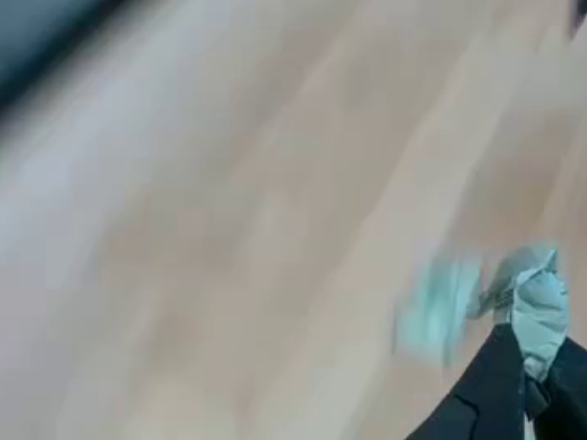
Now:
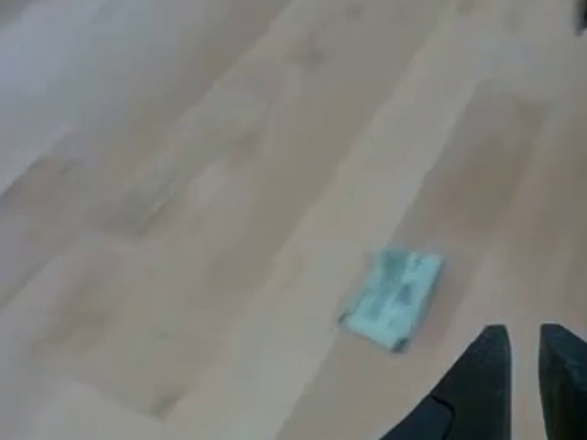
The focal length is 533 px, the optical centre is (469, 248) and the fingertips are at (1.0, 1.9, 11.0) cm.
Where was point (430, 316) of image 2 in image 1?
[472, 325]
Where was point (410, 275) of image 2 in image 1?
[453, 288]
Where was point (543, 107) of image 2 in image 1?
[571, 120]
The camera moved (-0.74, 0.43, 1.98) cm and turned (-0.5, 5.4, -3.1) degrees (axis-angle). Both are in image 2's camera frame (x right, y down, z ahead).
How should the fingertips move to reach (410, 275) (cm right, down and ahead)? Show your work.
Same point in image 1: (453, 288)
Lens distortion: small
With the camera's turn undone = (453, 288) rotated by (0.5, -5.4, 3.1) degrees = (400, 281)
Disparity in x = 400 - 410 = -10 px
Pixels from centre = 400 - 469 = -69 px
Depth = (focal length * move right - pixels from centre * move ahead) / disparity = (533 * (-0.74) - (-69) * 1.98) / (-10) = (-394.42 - (-136.62)) / (-10) = -257.8 / (-10) = 25.8 cm
Right of the camera = (x - centre x) * depth / focal length = (410 - 469) * 25.8 / 533 = -2.9 cm
Down from the camera = (y - centre y) * depth / focal length = (275 - 248) * 25.8 / 533 = 1.3 cm
Offset = (right, down, depth) - fingertips = (-2.9, 1.3, 25.8) - (1.0, 1.9, 11.0) = (-3.9, -0.6, 14.8) cm
Is that point where the fingertips would close? no
